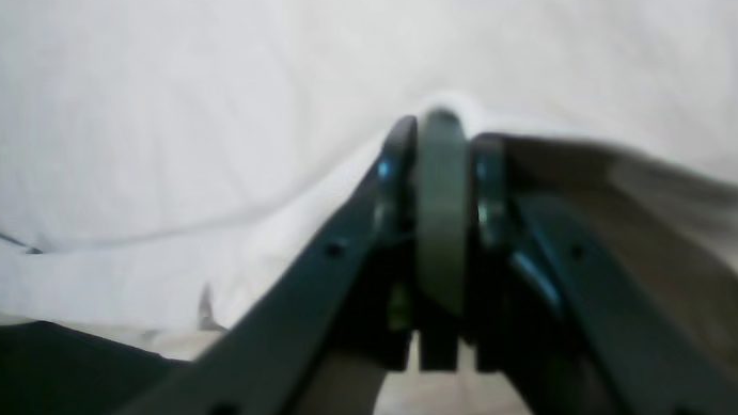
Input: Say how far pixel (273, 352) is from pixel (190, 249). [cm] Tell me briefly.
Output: About 22.4 cm apart.
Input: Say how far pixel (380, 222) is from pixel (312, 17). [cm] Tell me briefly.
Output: About 16.9 cm apart.
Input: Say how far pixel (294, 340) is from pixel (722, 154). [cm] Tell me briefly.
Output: About 12.8 cm apart.
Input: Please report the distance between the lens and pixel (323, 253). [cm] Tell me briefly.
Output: I'd estimate 8.6 cm.
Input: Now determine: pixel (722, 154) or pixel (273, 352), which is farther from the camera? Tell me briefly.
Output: That's pixel (722, 154).
